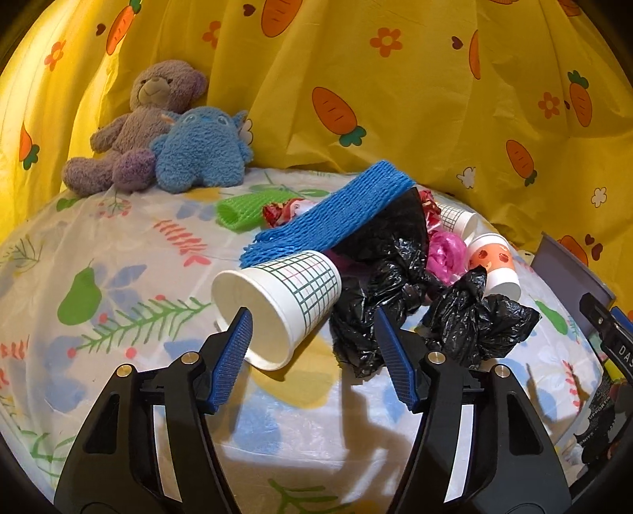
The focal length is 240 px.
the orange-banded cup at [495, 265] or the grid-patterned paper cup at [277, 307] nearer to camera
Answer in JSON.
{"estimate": "grid-patterned paper cup"}

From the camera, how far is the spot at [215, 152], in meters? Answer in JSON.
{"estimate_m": 0.372}

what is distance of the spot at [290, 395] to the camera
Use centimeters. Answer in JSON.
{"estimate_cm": 13.3}

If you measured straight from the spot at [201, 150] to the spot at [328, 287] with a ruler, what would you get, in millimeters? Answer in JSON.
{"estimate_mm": 346}

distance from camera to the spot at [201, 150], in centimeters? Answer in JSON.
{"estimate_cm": 36.0}

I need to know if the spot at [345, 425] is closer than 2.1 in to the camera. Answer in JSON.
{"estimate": false}

